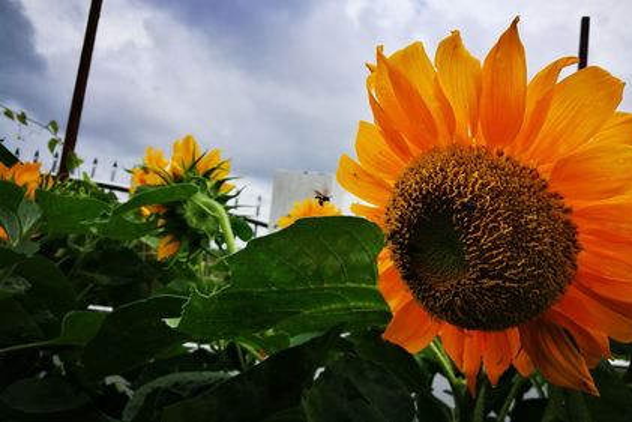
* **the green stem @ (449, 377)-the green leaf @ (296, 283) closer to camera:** green leaf
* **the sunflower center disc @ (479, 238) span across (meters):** 0.103
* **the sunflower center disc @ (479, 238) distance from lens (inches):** 20.7
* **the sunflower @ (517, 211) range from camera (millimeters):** 532
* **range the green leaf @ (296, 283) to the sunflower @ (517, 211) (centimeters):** 12.3
